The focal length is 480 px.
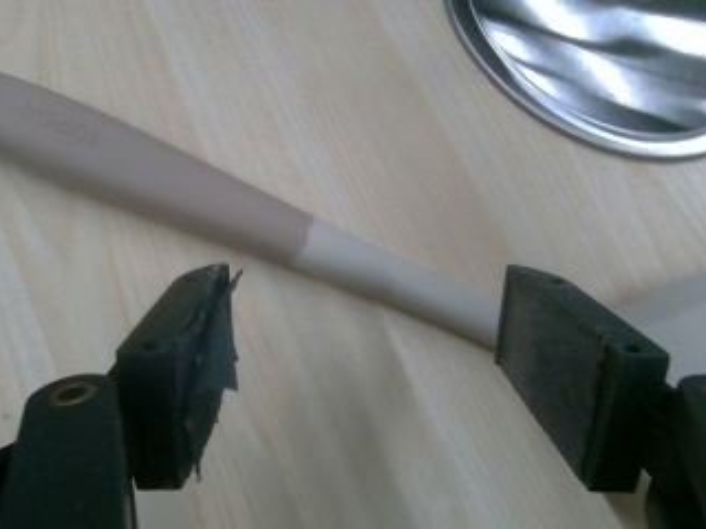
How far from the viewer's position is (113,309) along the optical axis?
5.15 inches

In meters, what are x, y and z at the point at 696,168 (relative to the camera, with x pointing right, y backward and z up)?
(0.131, -0.192, 0.037)

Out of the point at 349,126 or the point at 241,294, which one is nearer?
the point at 241,294

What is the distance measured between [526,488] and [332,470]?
5.6cm

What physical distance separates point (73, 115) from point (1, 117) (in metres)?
0.019

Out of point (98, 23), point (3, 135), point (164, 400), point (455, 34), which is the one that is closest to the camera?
point (164, 400)

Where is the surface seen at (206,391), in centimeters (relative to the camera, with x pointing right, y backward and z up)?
(-2.4, -7.8, -2.1)

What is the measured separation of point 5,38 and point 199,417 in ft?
0.518

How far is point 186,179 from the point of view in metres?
0.133

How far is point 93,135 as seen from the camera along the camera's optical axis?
13.1cm

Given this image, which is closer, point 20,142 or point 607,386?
point 607,386

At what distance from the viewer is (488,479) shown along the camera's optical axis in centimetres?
13.7

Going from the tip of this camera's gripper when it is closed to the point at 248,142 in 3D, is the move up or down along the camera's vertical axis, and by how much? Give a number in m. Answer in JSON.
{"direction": "up", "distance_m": 0.047}

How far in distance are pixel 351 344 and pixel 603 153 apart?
0.401ft

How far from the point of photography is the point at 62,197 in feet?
0.454

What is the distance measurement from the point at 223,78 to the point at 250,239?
0.215ft

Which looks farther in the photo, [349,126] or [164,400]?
[349,126]

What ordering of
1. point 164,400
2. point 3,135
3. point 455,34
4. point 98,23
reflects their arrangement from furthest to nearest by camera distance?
point 455,34 > point 98,23 > point 3,135 > point 164,400

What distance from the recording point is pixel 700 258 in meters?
0.178

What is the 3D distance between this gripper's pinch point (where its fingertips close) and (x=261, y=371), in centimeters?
4.2

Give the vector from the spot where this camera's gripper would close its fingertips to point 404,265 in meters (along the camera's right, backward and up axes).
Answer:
(0.014, -0.033, 0.006)

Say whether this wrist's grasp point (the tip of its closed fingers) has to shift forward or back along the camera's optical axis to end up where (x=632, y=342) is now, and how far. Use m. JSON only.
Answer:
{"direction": "back", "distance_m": 0.042}

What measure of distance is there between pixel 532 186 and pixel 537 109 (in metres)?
0.032

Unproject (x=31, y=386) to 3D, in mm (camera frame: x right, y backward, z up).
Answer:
(-85, -121, -32)

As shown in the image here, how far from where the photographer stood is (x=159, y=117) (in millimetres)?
153

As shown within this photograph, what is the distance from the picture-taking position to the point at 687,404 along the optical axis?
0.065 meters

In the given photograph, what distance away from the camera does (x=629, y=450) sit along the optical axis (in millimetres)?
72
